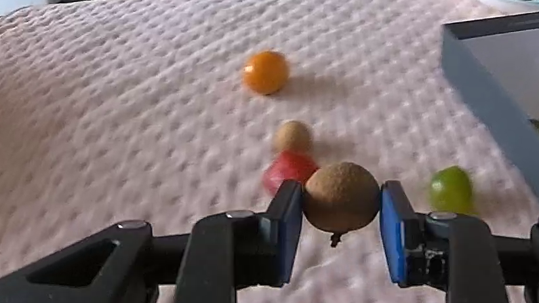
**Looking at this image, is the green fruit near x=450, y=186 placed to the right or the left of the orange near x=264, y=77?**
right

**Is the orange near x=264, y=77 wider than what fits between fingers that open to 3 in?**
no

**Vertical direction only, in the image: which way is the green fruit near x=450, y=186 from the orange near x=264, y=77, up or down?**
down

